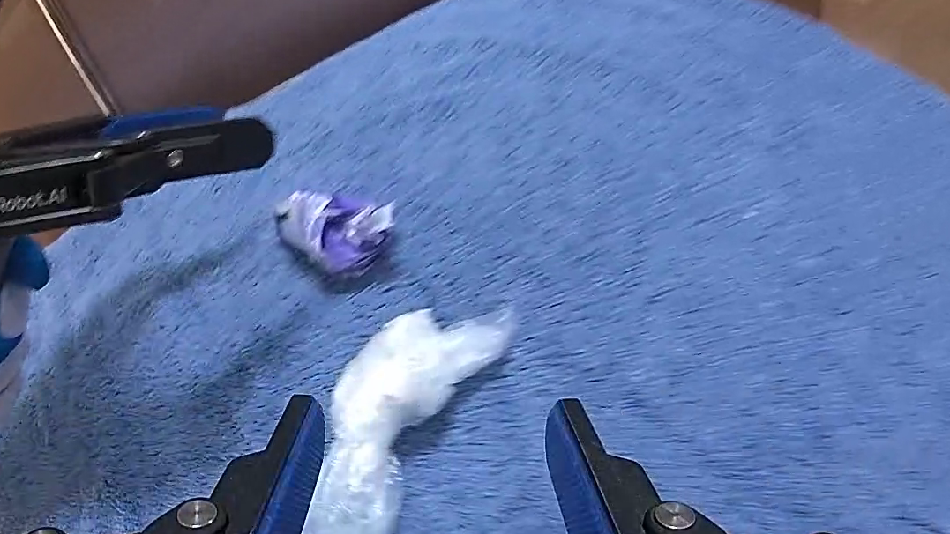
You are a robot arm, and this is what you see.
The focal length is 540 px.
Input: Estimate the purple wrapper at (340, 230)'s real width, not how big it looks in the image. In millimetres, please.
Output: 37 millimetres
Input: Estimate how far from the lens the towel at (732, 217) is. In millimetres, please.
Output: 225 millimetres
Input: Estimate the true distance between the towel at (732, 217) and the purple wrapper at (340, 230). In millimetres, please.
Output: 180 millimetres
